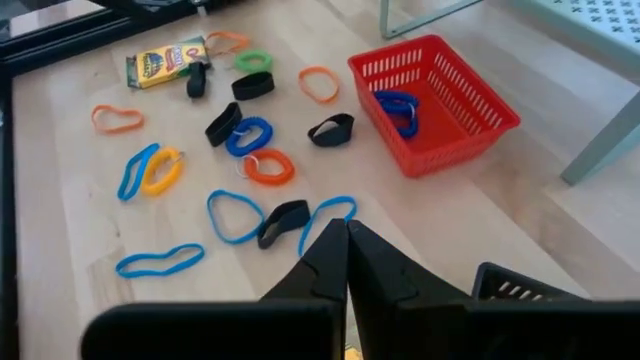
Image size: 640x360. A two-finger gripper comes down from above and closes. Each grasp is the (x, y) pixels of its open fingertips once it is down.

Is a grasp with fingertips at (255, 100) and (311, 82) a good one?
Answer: No

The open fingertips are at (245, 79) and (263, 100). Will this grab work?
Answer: Yes

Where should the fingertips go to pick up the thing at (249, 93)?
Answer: [[226, 100], [280, 79]]

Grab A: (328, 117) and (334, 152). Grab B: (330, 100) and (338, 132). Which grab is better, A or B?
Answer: A

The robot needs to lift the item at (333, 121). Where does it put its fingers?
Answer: [[327, 114], [335, 157]]

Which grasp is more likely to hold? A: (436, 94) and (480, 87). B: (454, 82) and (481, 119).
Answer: A

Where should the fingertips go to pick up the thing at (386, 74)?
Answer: [[370, 146], [403, 136]]

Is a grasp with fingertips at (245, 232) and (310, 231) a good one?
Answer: No

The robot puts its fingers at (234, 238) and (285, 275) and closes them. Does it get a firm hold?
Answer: No

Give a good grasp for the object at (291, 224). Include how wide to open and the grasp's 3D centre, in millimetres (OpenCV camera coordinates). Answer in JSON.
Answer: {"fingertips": [[259, 204], [297, 253]], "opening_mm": 65, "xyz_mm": [-39, 46, 307]}

